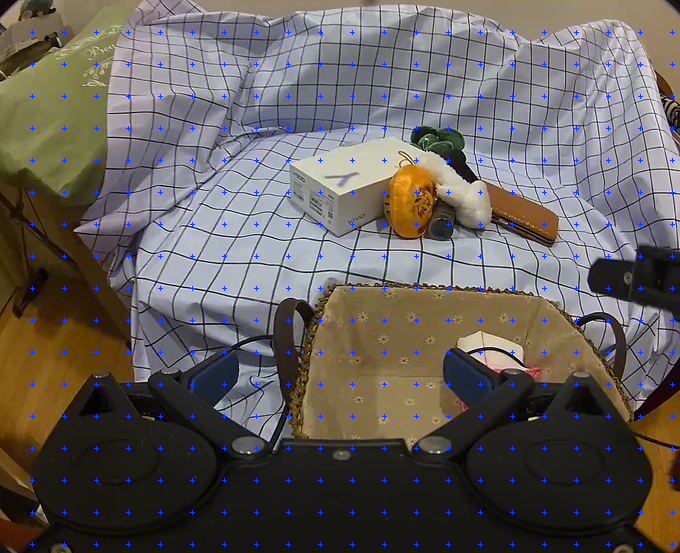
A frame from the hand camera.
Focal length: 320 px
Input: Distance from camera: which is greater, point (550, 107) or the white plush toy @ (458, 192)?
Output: Point (550, 107) is the farther one.
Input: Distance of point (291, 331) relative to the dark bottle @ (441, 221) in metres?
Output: I'd say 0.210 metres.
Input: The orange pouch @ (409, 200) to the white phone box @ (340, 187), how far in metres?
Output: The distance is about 0.071 metres.
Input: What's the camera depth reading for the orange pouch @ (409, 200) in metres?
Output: Somewhere near 0.307 metres.
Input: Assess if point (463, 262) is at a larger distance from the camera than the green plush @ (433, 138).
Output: no
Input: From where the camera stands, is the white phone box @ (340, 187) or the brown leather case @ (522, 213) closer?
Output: The white phone box is closer.
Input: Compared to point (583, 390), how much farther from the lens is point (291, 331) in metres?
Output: Roughly 0.118 metres farther from the camera.
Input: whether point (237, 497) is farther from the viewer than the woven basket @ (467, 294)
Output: no
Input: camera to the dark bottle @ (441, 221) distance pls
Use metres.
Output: The camera is 0.322 metres from the dark bottle @ (441, 221).
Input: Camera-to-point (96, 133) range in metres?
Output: That's 0.261 metres.
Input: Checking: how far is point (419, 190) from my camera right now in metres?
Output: Maybe 0.309 metres.
